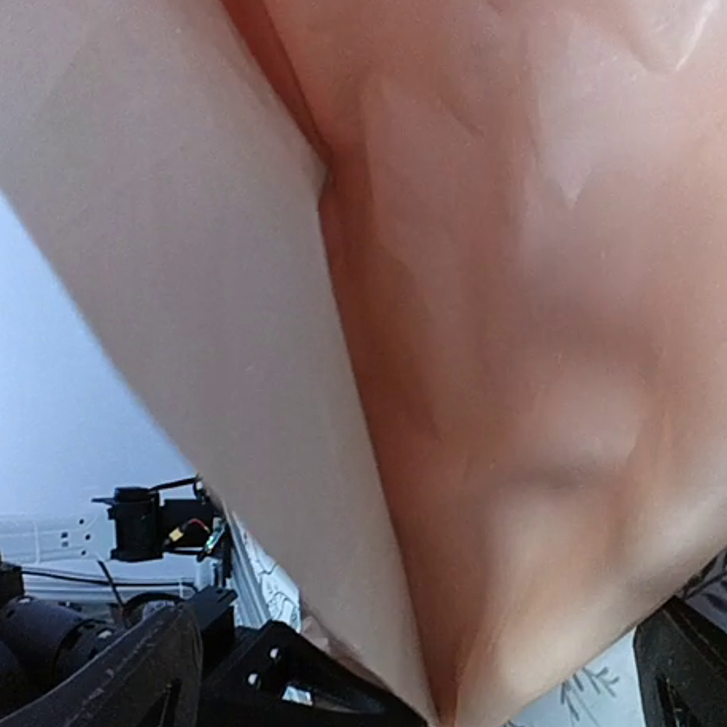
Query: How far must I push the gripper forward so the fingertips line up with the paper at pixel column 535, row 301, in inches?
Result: 2.2
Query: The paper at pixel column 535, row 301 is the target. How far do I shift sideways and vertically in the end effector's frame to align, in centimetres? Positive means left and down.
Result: [-2.8, -4.7]
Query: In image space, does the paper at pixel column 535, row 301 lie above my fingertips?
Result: yes
